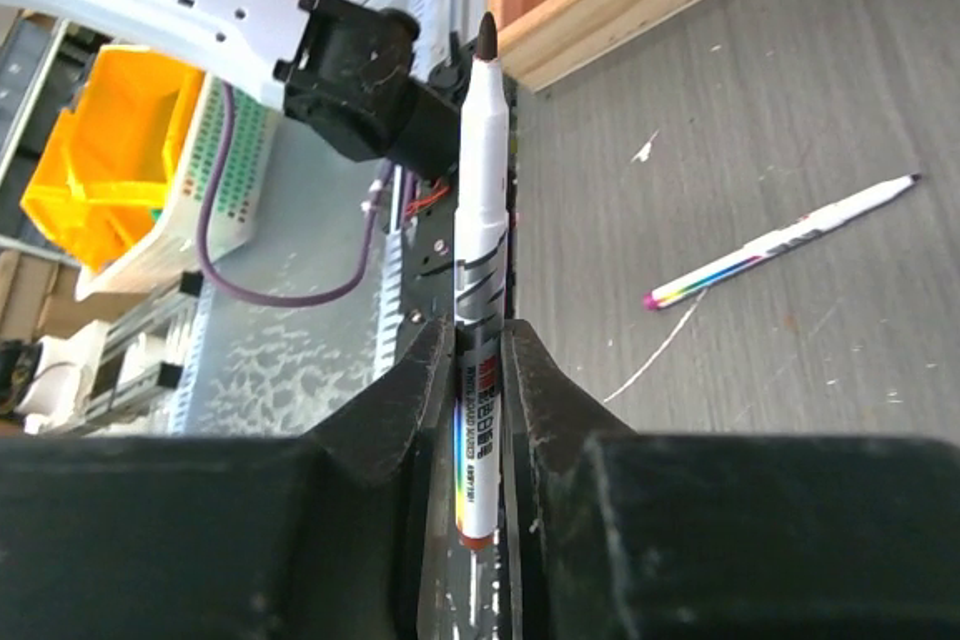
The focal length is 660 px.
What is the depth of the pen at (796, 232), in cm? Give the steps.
Physical size ~ 13.1 cm
Edges: (644, 304), (918, 176)
Apparent size = sqrt((918 - 644)**2 + (304 - 176)**2) = 302 px
Depth = focal length * physical size / apparent size = 660 * 13.1 / 302 = 28.6 cm
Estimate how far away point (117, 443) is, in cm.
3.4
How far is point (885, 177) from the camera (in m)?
0.277
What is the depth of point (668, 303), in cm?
32.8
